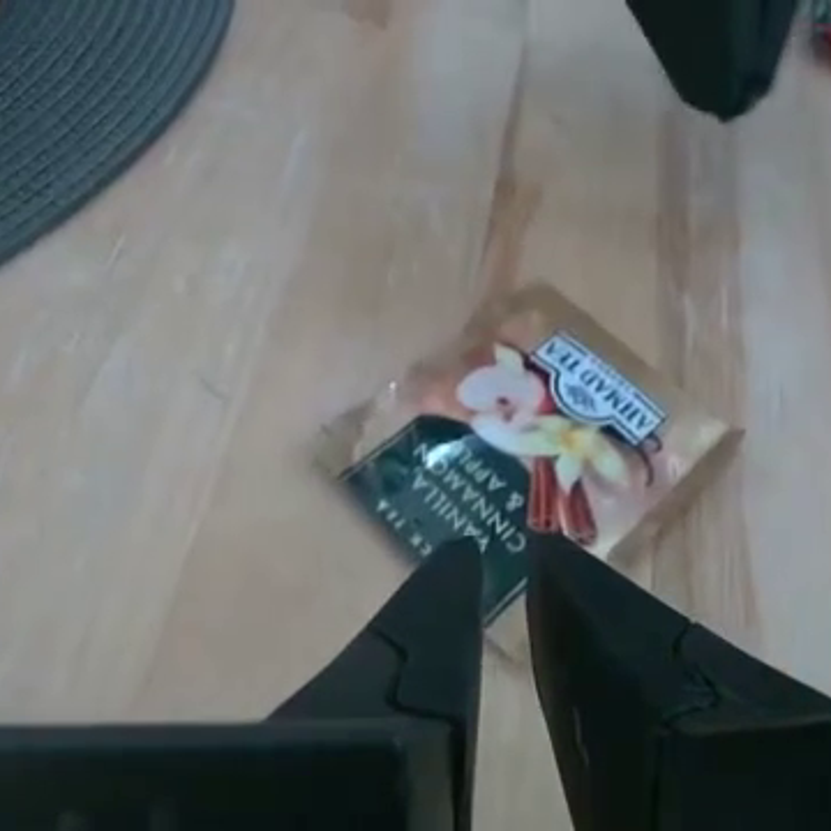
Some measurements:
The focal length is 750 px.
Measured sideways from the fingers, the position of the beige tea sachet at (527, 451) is one centimetre right.
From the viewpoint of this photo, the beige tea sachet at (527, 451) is sixteen centimetres away.
